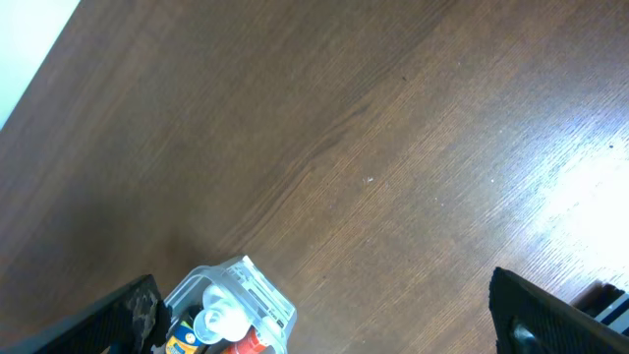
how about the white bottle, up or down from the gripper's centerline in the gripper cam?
down
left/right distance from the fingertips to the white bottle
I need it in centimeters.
left by 10.0 centimetres
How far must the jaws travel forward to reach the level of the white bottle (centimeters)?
17.8 centimetres
